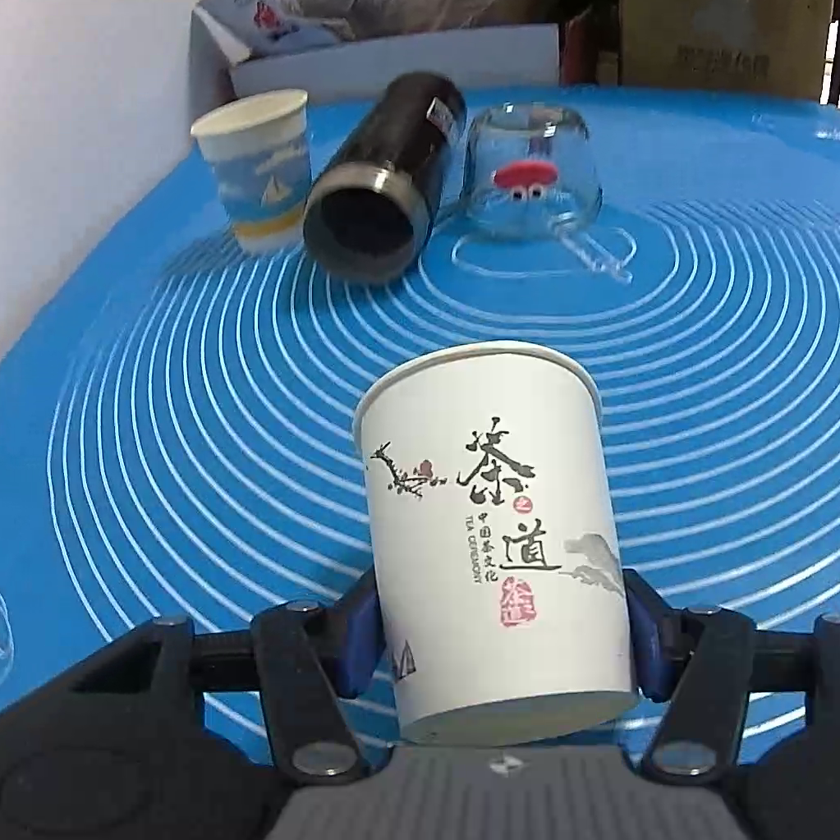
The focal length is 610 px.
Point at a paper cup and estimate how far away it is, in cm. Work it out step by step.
Pixel: (479, 443)
Edges: (374, 561), (613, 526)
Size in pixels = sqrt((613 - 374)^2 + (561 - 526)^2) = 242 px
True size ≈ 5.1 cm
Depth = focal length * true size / size in pixels = 610 * 5.1 / 242 = 12.9 cm
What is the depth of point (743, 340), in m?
0.259
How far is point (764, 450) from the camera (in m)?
0.214
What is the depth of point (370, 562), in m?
0.191
